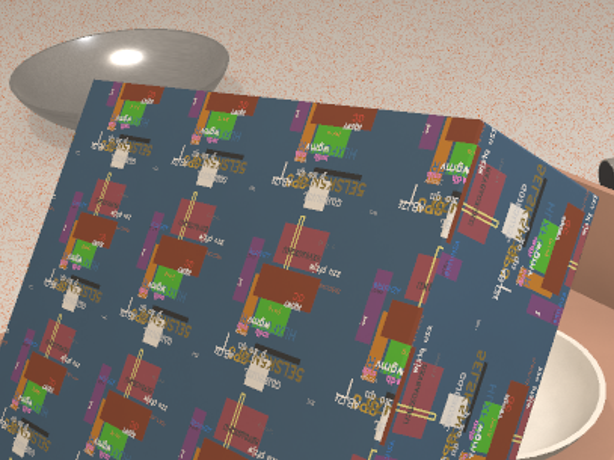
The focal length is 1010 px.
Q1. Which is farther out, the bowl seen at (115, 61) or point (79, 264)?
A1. The bowl seen at (115, 61).

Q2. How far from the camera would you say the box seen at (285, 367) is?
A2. 10.9 in.

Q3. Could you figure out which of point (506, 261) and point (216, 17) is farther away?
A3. Point (216, 17).

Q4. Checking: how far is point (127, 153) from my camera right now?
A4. 14.4 in.

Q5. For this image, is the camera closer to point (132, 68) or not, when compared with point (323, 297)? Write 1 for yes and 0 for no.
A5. 0

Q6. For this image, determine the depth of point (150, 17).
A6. 41.3 in.

